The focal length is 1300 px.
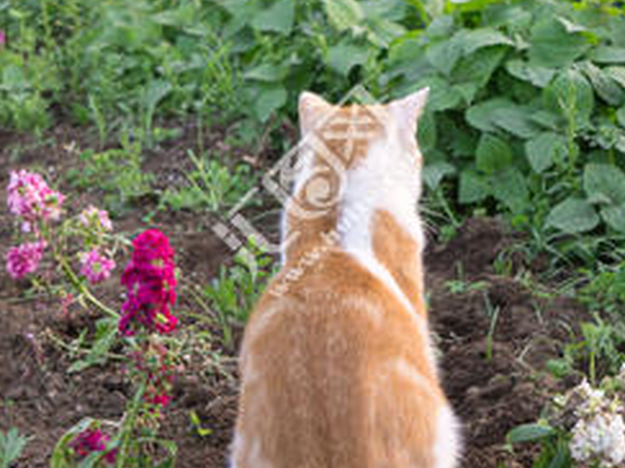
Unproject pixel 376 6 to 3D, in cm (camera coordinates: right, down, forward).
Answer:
(24, -84, 474)

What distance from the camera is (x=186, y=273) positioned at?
4.23 metres

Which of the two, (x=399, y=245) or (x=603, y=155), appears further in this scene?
(x=603, y=155)

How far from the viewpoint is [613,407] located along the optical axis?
287cm

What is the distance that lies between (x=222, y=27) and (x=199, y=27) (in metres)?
0.11

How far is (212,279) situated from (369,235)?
1.21 meters

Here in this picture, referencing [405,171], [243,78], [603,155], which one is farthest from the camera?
[243,78]

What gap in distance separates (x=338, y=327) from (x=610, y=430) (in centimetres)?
64

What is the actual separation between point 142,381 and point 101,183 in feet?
5.64

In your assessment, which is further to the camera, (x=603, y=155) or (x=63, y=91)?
(x=63, y=91)

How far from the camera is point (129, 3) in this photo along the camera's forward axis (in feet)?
18.1

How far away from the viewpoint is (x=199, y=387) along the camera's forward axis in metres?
3.69

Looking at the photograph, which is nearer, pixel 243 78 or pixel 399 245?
pixel 399 245

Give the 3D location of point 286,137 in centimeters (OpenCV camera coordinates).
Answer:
(-10, -37, 490)

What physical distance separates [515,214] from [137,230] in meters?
1.30

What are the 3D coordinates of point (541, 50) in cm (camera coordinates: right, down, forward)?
(77, -62, 433)

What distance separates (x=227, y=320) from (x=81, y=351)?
46 centimetres

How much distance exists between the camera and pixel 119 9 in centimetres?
555

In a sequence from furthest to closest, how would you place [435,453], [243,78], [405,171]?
[243,78]
[405,171]
[435,453]

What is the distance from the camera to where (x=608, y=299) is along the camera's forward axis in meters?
3.91

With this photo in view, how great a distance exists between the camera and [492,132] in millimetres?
4337

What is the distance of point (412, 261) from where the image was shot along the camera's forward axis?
3.20 metres

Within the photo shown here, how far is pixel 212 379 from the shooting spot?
3748 millimetres
